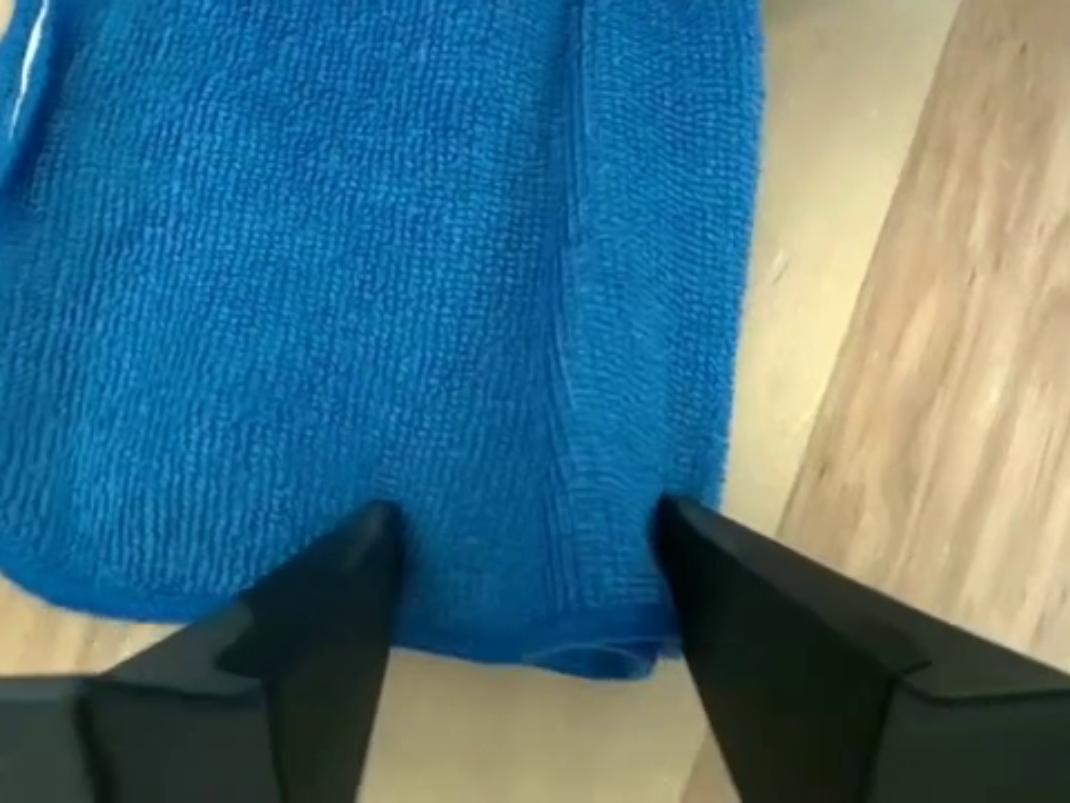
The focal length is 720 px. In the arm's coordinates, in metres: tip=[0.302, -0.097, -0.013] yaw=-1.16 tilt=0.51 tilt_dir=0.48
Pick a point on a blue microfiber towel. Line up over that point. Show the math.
Blue microfiber towel: at (324, 266)
Where the gripper would land: (523, 535)
Error right in the picture ≈ -0.031 m
Error up in the picture ≈ 0.040 m
Picture right, in the arm's axes = (cos(yaw), sin(yaw)) = (cos(-1.16), sin(-1.16)) = (0.399, -0.917)
Picture up, in the arm's axes = (-sin(yaw), cos(yaw)) = (0.917, 0.399)
Move = error right * picture right + error up * picture up = -0.031 * (0.399, -0.917) + 0.040 * (0.917, 0.399) = (0.024, 0.044) m
Target = tip + move = (0.302, -0.097) + (0.024, 0.044) = (0.326, -0.053) m
Length of the move = sqrt(0.024^2 + 0.044^2) = 0.050 m
Lined up to begin with (within 0.02 m)? 0.050 >= 0.02, so no
